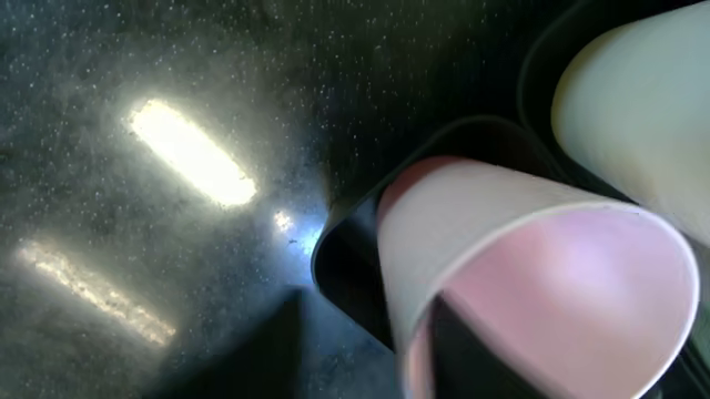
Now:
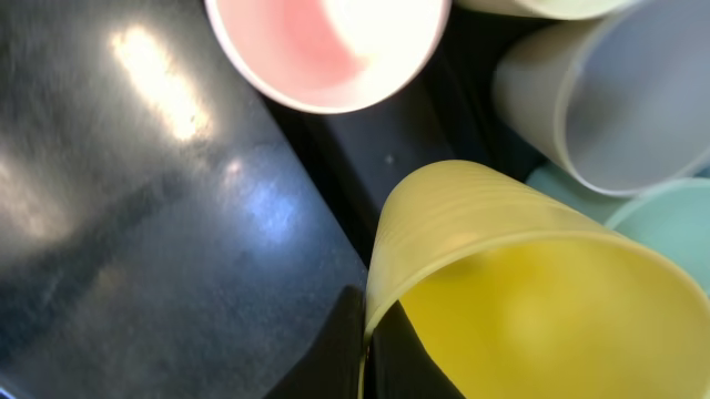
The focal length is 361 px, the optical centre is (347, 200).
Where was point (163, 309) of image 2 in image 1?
out of view
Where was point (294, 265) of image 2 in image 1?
out of view
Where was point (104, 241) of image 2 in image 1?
out of view
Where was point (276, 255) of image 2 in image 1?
out of view
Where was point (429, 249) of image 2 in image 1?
moved
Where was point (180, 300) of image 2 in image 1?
out of view
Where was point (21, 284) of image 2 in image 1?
out of view
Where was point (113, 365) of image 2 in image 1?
out of view
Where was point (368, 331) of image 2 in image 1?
on the gripper
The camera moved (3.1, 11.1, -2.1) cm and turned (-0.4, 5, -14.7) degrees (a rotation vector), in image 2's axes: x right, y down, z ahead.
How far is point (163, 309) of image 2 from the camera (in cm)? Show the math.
In image 1: out of view, so can't triangulate
Depth by eye ≈ 24.7 cm
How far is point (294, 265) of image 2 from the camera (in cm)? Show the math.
In image 1: out of view, so can't triangulate
Depth by eye ≈ 24.4 cm
